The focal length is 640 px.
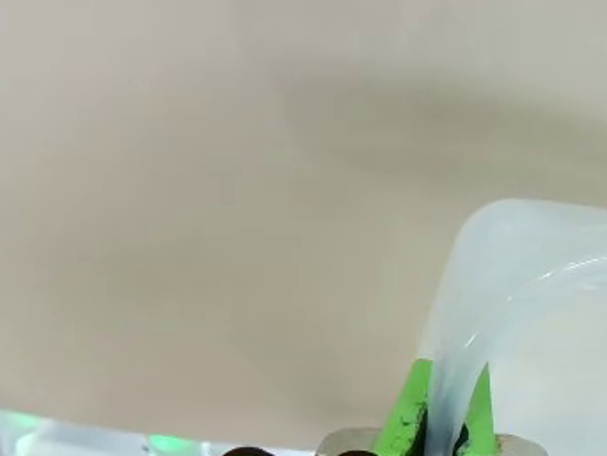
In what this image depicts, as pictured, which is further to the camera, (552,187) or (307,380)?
(307,380)

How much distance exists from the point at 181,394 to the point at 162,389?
15mm

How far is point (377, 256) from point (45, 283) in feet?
0.758

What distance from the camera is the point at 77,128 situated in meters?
0.390

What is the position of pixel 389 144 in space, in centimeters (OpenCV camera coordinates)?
(5.0, -5.0, 37.8)

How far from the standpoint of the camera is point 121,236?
1.352 feet

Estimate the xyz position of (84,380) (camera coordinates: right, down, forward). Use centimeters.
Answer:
(-16.6, 11.1, 45.4)

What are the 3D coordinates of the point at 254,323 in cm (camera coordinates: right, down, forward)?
(-3.3, 6.3, 42.6)

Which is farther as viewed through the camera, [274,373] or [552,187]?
[274,373]

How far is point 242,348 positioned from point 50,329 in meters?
0.143

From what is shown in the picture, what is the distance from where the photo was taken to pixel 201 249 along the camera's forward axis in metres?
0.411

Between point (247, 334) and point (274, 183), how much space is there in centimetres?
10.7

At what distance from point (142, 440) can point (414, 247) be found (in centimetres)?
37.7

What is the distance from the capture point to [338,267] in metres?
0.407

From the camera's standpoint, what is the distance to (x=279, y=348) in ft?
1.416

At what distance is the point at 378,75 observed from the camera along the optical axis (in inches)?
14.37

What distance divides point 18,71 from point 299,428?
1.023 ft

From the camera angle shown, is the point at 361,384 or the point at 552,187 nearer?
the point at 552,187

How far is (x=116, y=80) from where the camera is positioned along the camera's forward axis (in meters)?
0.378

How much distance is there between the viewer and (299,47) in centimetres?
36.3

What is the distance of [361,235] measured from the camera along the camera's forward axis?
0.399 meters
